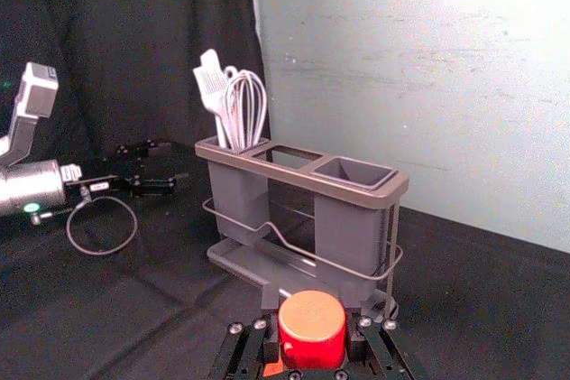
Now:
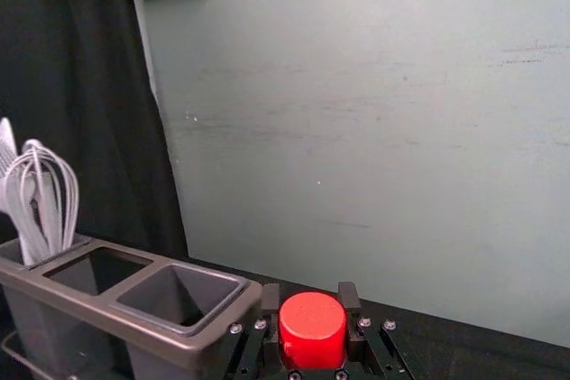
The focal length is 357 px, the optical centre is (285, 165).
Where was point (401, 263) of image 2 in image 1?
[473, 203]
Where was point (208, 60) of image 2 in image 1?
[312, 6]
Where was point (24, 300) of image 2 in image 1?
[229, 175]
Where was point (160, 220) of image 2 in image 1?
hidden
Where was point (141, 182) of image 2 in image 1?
hidden
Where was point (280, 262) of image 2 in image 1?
hidden
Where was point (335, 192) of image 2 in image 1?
[418, 136]
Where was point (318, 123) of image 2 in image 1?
[412, 71]
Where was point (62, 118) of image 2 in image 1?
[185, 54]
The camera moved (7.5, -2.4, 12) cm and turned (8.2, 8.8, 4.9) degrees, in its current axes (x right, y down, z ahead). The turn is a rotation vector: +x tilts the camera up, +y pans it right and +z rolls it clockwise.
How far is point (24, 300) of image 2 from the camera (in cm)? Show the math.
Same point in image 1: (229, 175)
Lens distortion: small
With the camera's turn undone = (229, 175) rotated by (-8.2, -8.8, -4.9) degrees = (173, 236)
Parallax in x = 173 - 24 = 149 px
Pixels from centre = 173 - 285 = -112 px
Depth = (focal length * move right - pixels from centre * move ahead) / parallax = (357 * 7.5 - (-112) * 12) / 149 = (2677.5 - (-1344)) / 149 = 4021.5 / 149 = 27.0 cm
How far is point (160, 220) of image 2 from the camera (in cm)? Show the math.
Same point in image 1: hidden, so can't triangulate
Depth by eye ≈ 95.8 cm
